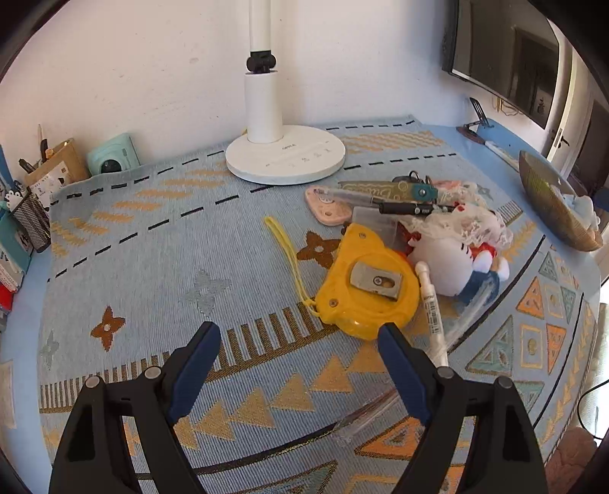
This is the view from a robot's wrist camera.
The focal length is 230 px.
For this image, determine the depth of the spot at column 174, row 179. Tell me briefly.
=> 26.9 cm or so.
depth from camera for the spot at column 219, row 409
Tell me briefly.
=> 12.0 cm from the camera.
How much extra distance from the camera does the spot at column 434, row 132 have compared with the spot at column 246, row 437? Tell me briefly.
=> 29.2 cm more distance.
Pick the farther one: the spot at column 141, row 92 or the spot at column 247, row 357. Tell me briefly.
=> The spot at column 141, row 92, I'd say.
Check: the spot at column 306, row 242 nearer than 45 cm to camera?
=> Yes.
